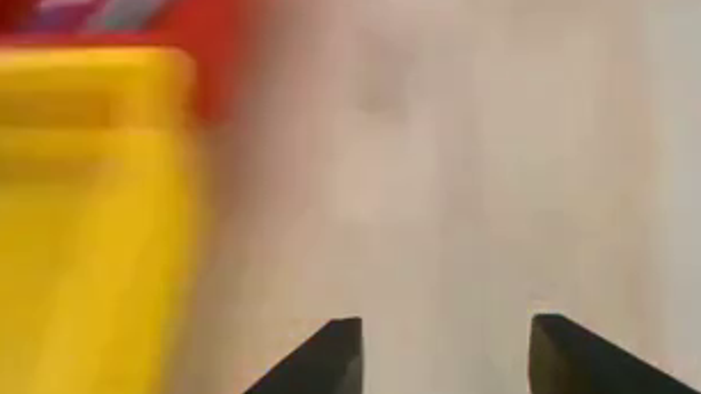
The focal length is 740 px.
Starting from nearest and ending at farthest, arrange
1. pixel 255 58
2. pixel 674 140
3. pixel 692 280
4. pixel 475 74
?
pixel 692 280 < pixel 674 140 < pixel 475 74 < pixel 255 58

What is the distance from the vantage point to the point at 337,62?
249 mm

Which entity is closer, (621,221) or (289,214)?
(621,221)

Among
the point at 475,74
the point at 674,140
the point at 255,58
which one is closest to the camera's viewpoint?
the point at 674,140

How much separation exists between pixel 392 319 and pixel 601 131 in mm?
82

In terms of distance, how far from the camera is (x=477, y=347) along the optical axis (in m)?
0.191

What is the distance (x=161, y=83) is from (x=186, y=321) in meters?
0.070

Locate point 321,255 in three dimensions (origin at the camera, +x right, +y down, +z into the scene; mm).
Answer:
(-8, 17, 215)

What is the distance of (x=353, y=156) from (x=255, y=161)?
0.105ft

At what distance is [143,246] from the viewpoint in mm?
185

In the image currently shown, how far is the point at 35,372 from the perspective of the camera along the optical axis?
21.4 centimetres

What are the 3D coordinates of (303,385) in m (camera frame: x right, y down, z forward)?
(-0.005, 0.021, 0.080)

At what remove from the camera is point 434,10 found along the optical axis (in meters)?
0.251

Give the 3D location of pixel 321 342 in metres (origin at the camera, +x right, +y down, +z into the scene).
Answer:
(-0.004, 0.019, 0.094)

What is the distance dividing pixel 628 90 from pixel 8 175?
19.4cm

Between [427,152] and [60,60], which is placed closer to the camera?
[60,60]

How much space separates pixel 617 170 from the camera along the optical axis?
0.206m

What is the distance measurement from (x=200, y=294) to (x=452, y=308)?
74 millimetres

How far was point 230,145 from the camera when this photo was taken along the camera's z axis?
24.2 cm

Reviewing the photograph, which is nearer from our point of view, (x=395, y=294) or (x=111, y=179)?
(x=395, y=294)

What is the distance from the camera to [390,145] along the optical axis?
0.228 m

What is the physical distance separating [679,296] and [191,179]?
0.136 meters

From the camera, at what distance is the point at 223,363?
0.673 ft
